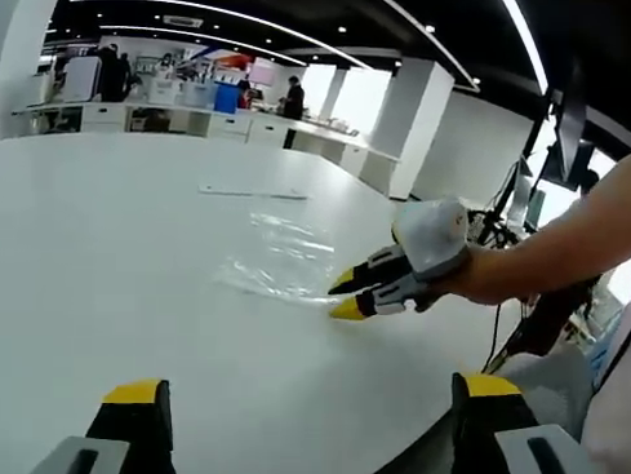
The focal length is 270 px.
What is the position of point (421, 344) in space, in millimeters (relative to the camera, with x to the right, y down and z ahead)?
(153, 151, 350)

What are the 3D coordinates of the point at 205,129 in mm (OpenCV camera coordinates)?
(-1024, -1026, 2299)

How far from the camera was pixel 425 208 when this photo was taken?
0.25 m

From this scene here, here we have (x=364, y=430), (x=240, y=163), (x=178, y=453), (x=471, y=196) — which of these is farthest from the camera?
(x=471, y=196)

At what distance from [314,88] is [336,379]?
23.534ft

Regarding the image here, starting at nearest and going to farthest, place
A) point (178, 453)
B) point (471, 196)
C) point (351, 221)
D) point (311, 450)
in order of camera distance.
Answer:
point (178, 453) < point (311, 450) < point (351, 221) < point (471, 196)

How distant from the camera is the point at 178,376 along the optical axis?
0.657ft

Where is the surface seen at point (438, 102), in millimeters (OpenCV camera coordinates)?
(2079, -2300, 3909)

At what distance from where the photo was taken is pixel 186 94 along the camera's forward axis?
7.139ft

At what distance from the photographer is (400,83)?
3993 millimetres

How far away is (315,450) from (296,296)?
0.21m

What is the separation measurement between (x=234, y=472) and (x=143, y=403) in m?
0.14

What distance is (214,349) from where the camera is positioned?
0.798 ft

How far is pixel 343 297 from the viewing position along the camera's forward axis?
0.39 meters

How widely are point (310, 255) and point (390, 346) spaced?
0.21 m

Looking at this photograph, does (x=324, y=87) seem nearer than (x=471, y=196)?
No

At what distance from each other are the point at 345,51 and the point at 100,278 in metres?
6.38

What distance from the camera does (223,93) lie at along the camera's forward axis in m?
2.27

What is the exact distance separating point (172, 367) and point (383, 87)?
6.07m

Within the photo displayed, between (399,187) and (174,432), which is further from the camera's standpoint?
(399,187)

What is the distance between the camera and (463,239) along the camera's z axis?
234 mm

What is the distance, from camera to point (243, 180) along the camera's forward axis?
0.70 meters

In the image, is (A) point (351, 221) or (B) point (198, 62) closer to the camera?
(A) point (351, 221)
